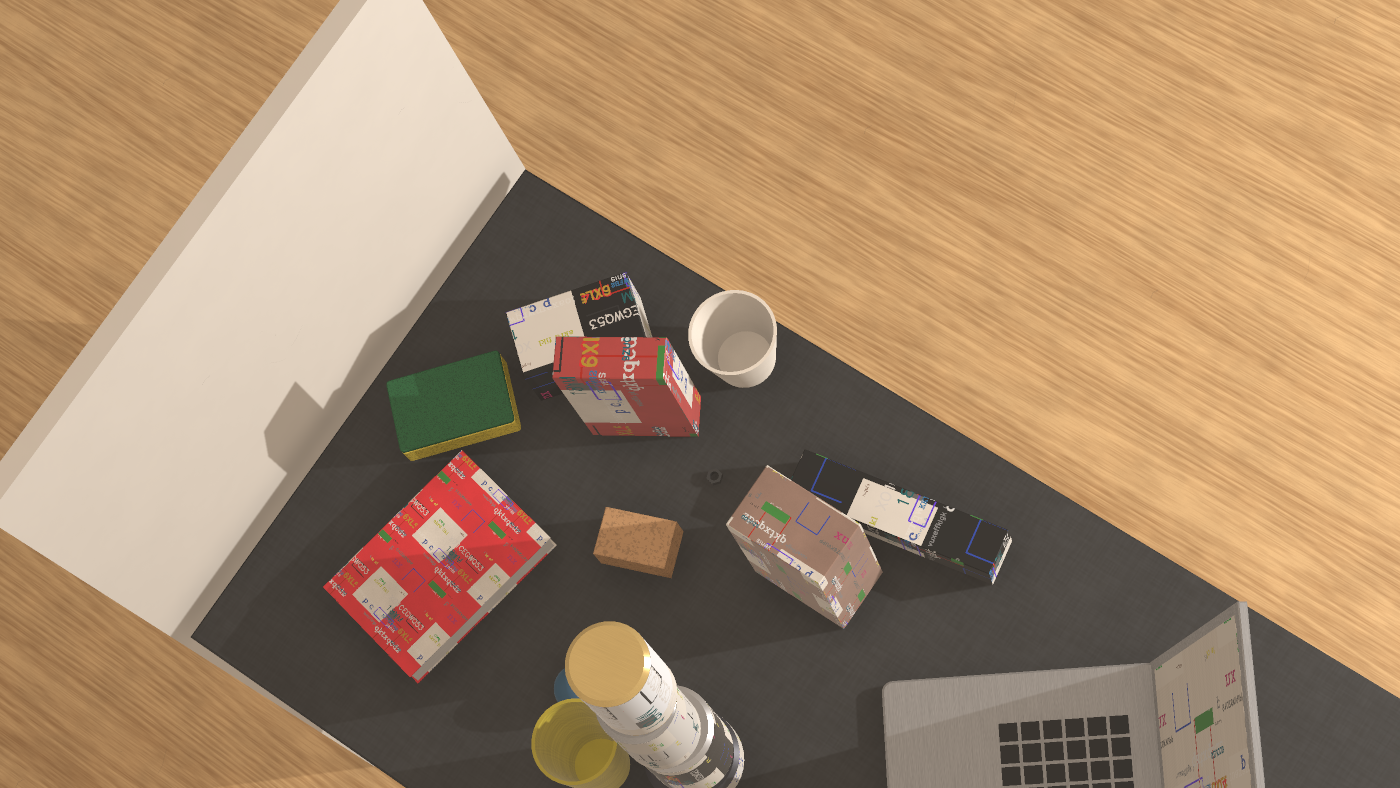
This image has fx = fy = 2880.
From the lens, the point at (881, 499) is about 2.53 m away.
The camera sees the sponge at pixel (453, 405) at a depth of 2.64 m.
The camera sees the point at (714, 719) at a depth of 2.40 m.
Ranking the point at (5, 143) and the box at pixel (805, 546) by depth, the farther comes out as the point at (5, 143).
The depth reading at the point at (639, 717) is 2.21 m.
